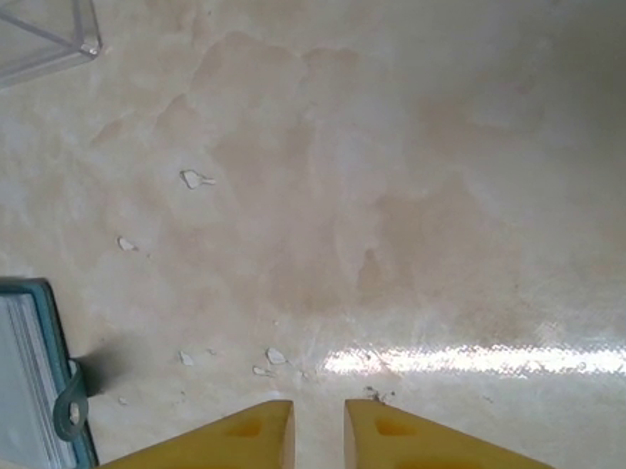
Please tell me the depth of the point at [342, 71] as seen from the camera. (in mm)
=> Approx. 166 mm
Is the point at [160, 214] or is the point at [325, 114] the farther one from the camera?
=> The point at [160, 214]
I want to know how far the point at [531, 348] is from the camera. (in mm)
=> Approx. 159 mm
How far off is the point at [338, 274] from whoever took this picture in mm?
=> Approx. 186 mm
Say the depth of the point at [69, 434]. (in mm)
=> Approx. 283 mm
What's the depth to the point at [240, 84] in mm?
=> Approx. 187 mm
